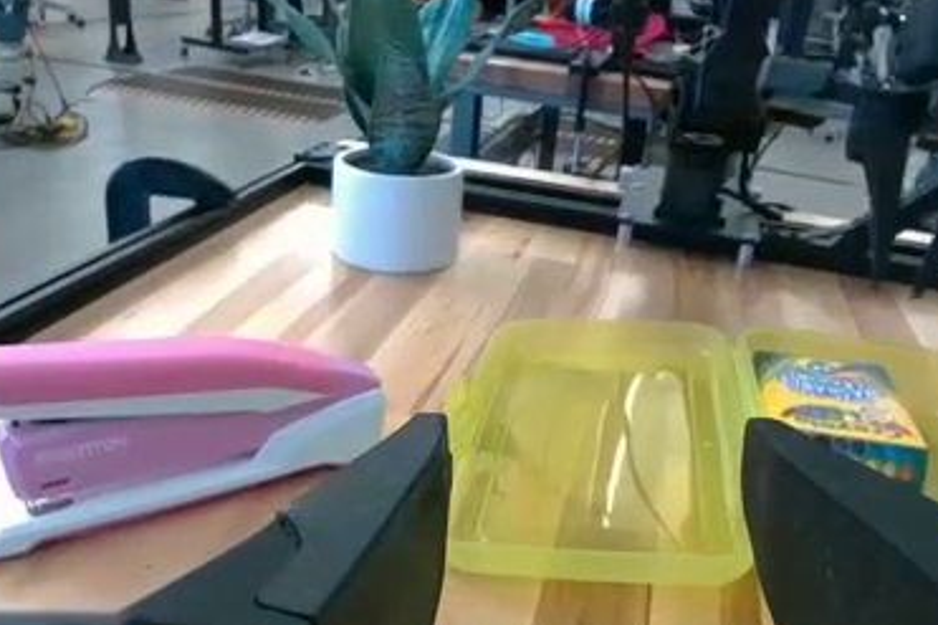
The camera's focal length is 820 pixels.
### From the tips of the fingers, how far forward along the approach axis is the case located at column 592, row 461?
26.4 centimetres from the fingertips.

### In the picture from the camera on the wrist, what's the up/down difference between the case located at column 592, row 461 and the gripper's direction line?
The case located at column 592, row 461 is 15.3 centimetres down.

